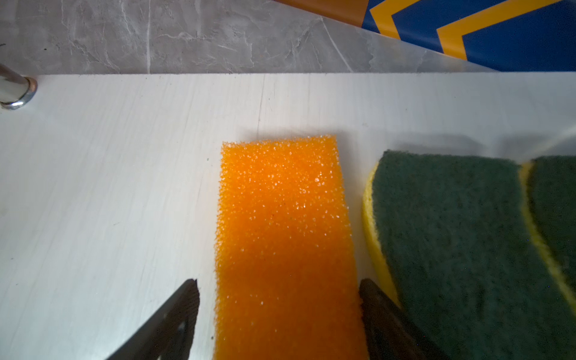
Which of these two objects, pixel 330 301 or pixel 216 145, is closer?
pixel 330 301

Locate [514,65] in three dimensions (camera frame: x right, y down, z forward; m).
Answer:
(0.274, -0.122, 0.238)

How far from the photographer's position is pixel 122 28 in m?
0.291

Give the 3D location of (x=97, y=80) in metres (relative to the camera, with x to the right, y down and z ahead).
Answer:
(-0.158, -0.077, 0.173)

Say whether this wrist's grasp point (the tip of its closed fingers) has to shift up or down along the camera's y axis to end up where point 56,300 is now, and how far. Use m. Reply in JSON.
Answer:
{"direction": "down", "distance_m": 0.018}

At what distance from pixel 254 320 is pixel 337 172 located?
0.079 meters

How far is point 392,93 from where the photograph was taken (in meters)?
0.148

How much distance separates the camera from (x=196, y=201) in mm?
134

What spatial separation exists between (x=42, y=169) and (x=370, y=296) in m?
0.230

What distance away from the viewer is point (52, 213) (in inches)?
5.42

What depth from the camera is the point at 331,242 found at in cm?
10.0

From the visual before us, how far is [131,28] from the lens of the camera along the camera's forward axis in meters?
0.290

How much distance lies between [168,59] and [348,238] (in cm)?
30.1

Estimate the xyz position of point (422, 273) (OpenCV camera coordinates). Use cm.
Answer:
(6.2, 4.0, 8.9)

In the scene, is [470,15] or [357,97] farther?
[470,15]

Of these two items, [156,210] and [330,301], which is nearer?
[330,301]

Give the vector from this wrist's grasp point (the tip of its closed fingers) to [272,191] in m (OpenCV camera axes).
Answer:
(-0.006, -0.043, 0.016)

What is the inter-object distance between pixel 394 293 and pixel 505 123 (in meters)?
0.135

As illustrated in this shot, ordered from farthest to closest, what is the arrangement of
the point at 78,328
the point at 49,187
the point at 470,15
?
the point at 470,15
the point at 49,187
the point at 78,328

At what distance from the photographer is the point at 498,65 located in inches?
9.58

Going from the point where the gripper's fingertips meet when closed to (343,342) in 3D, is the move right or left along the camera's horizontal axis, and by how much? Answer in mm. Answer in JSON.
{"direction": "right", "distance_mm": 26}

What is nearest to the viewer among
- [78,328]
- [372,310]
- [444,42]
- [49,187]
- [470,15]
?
[372,310]

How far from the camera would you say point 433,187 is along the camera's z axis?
101mm

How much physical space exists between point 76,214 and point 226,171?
0.112 metres

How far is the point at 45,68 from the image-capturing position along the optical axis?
0.276 metres

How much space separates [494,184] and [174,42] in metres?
0.352

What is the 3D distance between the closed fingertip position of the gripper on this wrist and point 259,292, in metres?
0.012
